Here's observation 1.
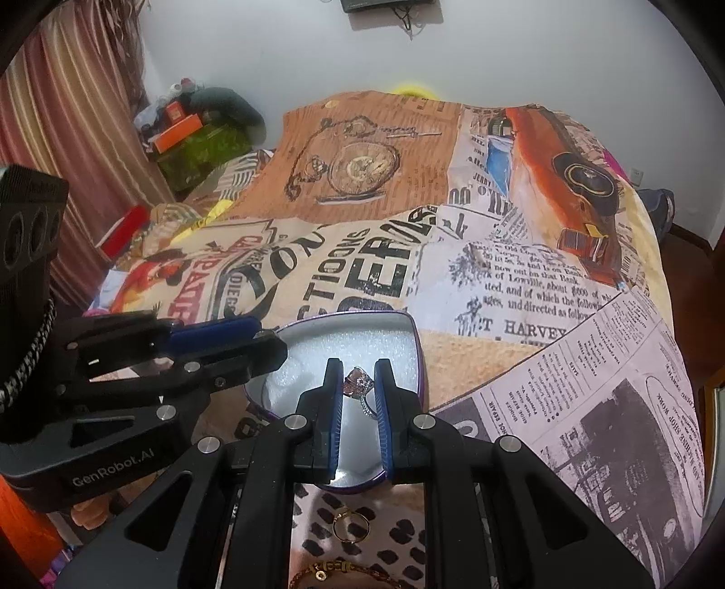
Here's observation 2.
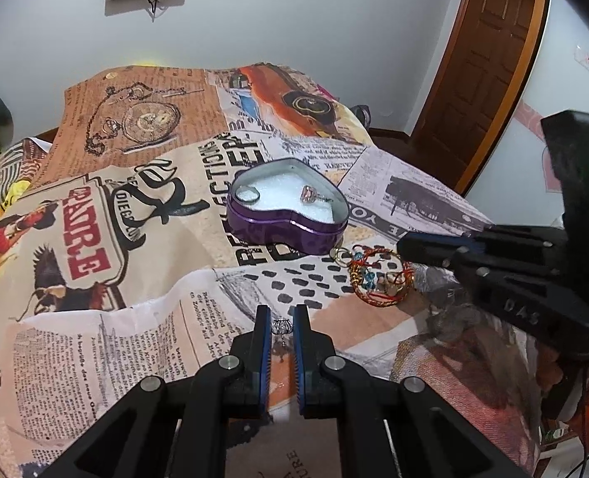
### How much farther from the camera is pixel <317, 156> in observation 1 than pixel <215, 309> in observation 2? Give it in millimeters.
325 millimeters

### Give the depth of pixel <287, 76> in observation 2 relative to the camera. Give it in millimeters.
672 millimeters

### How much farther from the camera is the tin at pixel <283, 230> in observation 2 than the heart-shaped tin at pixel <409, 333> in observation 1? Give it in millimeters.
54 millimeters

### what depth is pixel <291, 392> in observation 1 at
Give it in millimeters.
145 millimeters

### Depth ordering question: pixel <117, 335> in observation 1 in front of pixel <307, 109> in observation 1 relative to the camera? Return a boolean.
True

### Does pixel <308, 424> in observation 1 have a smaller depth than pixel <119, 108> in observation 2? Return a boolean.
True

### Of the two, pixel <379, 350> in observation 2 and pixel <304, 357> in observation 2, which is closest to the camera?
Pixel <304, 357> in observation 2

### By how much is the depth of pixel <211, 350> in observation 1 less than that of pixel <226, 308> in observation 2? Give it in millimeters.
43 millimeters

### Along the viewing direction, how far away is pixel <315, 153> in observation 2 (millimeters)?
321 millimeters

